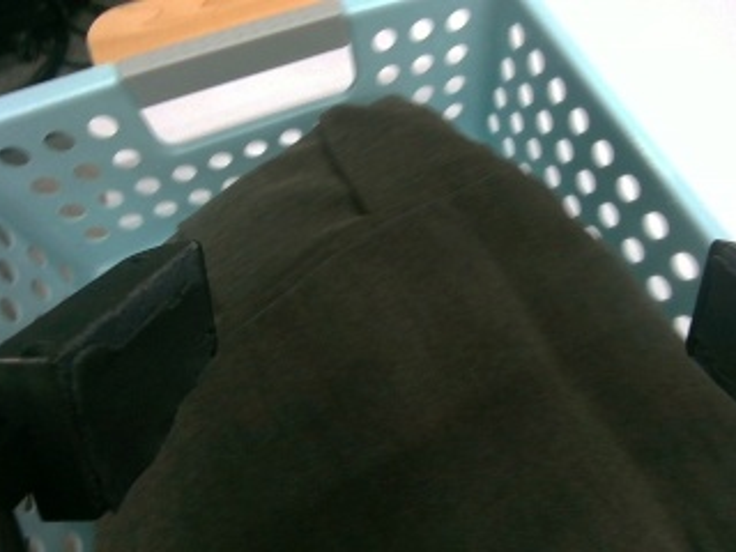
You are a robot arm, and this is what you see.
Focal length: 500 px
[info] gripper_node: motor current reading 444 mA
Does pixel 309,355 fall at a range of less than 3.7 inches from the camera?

no

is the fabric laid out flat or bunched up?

it's bunched up in a loose heap.

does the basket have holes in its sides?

yes, its sides are covered in rows of round holes.

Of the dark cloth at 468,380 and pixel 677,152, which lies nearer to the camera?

the dark cloth at 468,380

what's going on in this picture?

a dark brownish cloth sits heaped in a light blue plastic basket with a wood-coloured handle, with black gripper fingers on either side.

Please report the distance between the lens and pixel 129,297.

about 2.7 inches

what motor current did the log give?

444 mA

